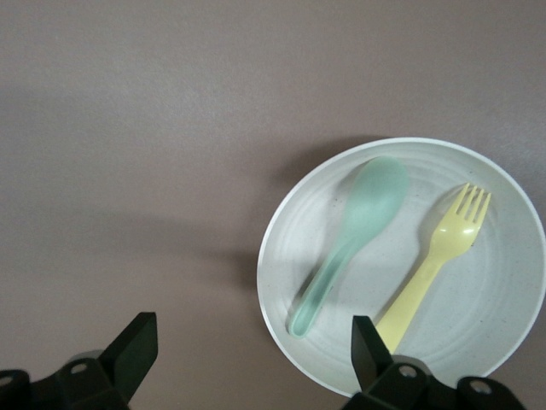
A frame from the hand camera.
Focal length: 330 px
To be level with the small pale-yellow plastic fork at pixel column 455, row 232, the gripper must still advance 2.8 inches.
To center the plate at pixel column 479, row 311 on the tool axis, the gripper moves 6.6 inches right and 1.0 inches down.
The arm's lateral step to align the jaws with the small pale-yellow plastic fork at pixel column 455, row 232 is 5.4 inches right.
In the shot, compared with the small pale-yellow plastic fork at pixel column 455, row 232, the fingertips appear lower.
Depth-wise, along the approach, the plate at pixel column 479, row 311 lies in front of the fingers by 3.5 inches.
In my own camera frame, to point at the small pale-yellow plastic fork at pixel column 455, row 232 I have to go up.
